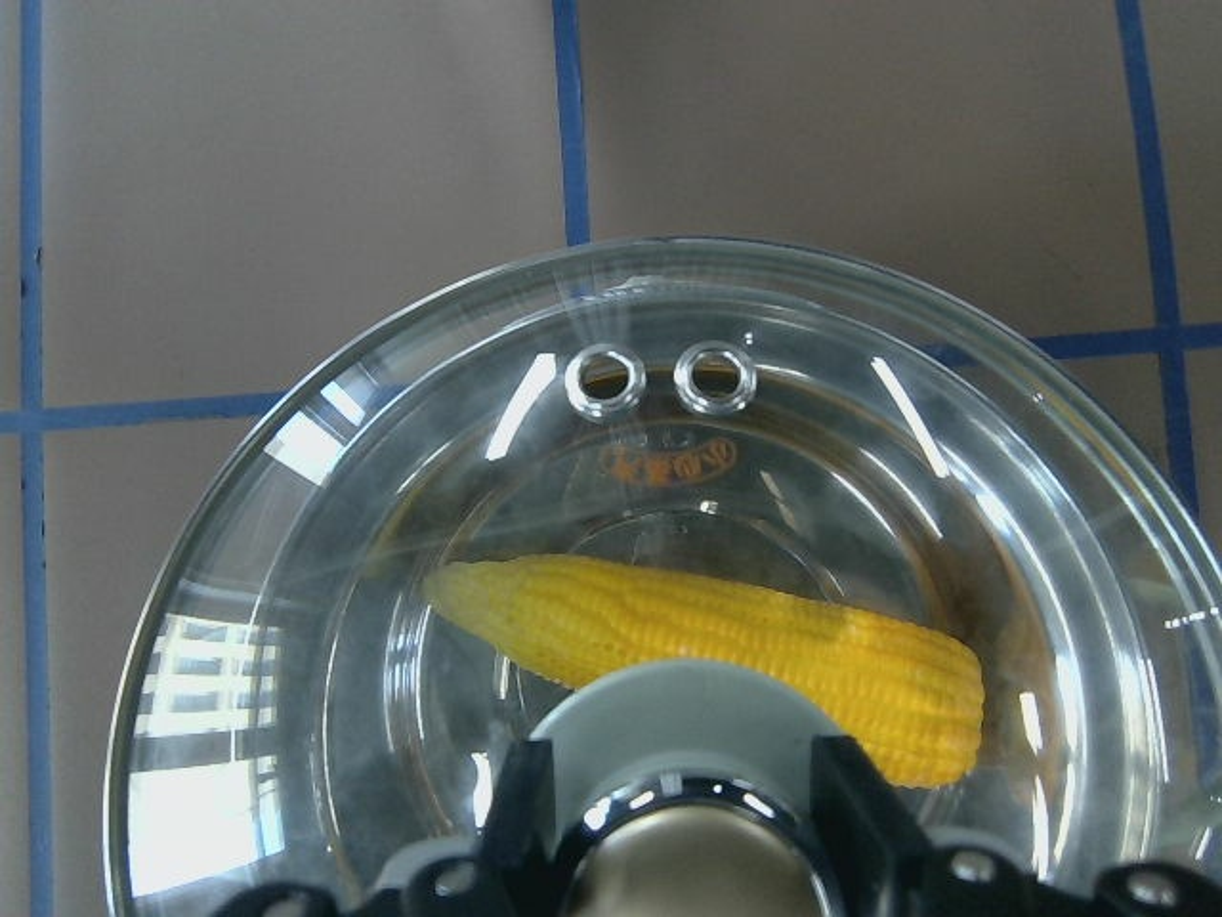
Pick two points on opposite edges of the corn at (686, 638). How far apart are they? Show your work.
True span ≈ 17.0 cm
Edge pixels: (443, 567), (980, 725)
Apparent span = √((980 − 443)² + (725 − 567)²) = 560 px
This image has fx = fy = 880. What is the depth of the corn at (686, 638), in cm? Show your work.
Depth = focal length × true span ÷ apparent span = 880 × 17.0 ÷ 560 = 26.7 cm
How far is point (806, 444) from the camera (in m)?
0.274
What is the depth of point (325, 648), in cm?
24.9
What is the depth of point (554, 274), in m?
0.233
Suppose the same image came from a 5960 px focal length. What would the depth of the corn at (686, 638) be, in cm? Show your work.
Depth = focal length × true span ÷ apparent span = 5960 × 17.0 ÷ 560 = 180.9 cm
